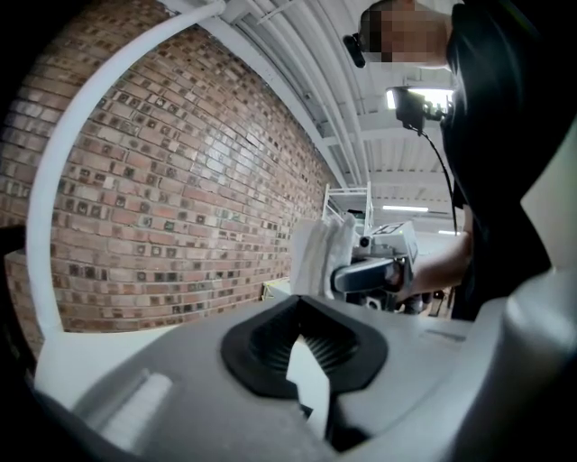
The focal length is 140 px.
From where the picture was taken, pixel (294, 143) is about 1.36 meters away.
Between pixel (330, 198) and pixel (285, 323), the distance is 2.34 meters.
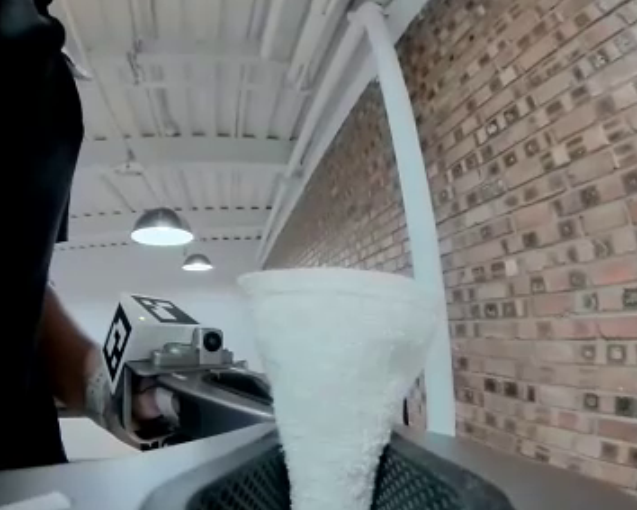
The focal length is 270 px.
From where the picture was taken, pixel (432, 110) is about 1.00 meters away.
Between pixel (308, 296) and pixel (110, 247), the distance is 5.10 meters.
